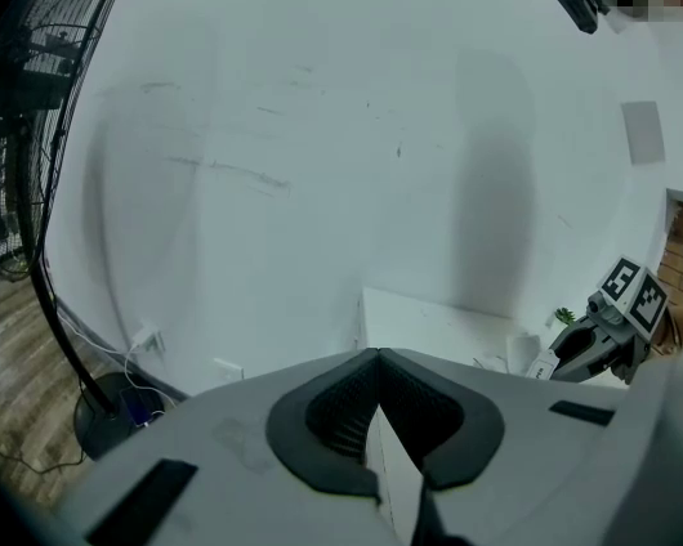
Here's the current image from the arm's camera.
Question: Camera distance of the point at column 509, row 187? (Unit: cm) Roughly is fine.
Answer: The point at column 509, row 187 sits about 27 cm away.

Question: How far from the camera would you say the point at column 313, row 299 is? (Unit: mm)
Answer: 384 mm from the camera.

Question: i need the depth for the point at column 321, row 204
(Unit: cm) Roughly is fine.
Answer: Estimated at 31 cm.

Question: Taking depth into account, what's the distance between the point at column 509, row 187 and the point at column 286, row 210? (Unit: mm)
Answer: Around 429 mm.

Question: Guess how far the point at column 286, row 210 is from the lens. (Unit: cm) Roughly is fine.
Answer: It's about 32 cm away.

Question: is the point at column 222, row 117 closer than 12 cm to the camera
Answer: no

